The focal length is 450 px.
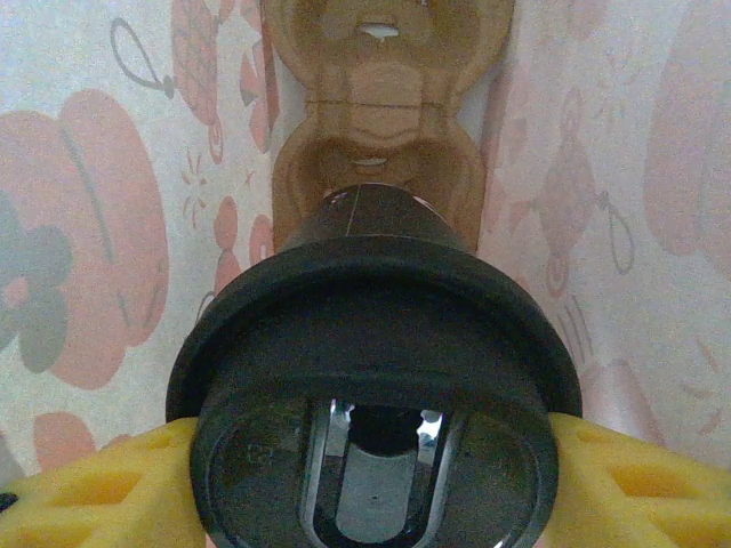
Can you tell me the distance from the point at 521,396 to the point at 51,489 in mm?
73

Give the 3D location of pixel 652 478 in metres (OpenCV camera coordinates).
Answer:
(0.046, 0.033, 0.070)

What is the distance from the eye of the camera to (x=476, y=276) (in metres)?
0.08

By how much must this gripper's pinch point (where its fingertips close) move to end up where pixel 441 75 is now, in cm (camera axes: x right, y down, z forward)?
(2.9, -11.4, 8.3)

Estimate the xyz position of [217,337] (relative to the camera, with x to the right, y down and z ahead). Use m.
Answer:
(-0.027, 0.011, 0.081)

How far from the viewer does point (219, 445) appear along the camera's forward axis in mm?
71

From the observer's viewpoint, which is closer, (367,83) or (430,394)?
(430,394)

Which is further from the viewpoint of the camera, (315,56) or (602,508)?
(315,56)

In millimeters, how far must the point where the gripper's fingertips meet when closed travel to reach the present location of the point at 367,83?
138

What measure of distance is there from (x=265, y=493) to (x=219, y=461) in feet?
0.04

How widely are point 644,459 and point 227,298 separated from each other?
74mm

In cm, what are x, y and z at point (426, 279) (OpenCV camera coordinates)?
(1.0, 0.1, 7.7)

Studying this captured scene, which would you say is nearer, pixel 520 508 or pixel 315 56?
pixel 520 508

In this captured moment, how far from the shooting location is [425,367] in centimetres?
6.6

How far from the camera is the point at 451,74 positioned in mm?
177

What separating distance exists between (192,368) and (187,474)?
0.061ft

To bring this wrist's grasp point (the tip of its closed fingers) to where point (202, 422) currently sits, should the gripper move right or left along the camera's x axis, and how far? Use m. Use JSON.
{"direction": "left", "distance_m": 0.027}

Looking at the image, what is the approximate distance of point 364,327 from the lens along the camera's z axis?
0.07m

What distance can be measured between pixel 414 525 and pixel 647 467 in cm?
4.0

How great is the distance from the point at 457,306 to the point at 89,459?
2.68 inches

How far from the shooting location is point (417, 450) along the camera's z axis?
0.244 ft

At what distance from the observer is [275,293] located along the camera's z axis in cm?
7.8

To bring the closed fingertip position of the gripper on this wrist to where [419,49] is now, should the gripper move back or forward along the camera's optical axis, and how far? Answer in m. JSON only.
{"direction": "forward", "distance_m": 0.080}

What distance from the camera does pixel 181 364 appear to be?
0.08m

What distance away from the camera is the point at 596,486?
6.7 cm
